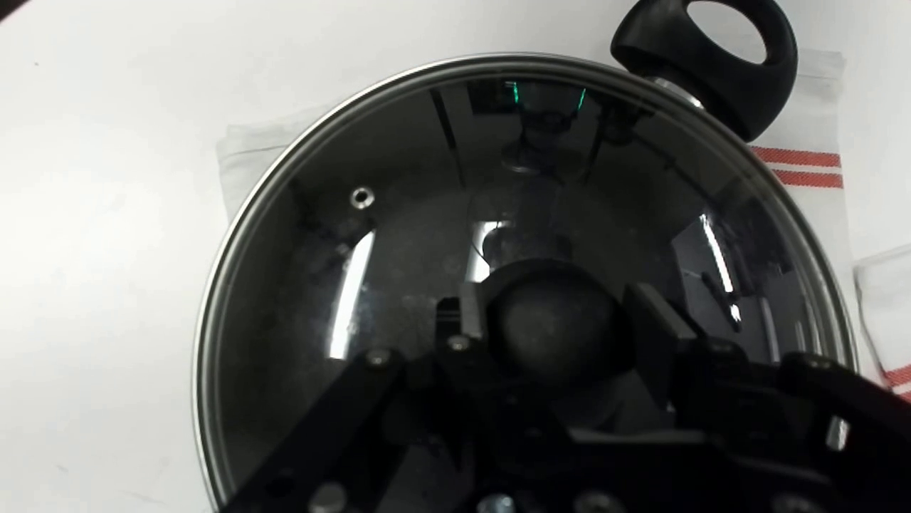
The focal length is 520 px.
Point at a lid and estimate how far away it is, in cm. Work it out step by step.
Position in the image: (507, 159)
Endpoints: (204, 310), (776, 181)
Span in the image = sqrt((776 - 204)^2 + (310 - 181)^2) = 586 px
True span: about 23.4 cm
Depth = focal length * true span / span in the image = 520 * 23.4 / 586 = 20.8 cm
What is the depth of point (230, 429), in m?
0.199
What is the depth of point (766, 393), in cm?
10.1
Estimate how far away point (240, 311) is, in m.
0.206
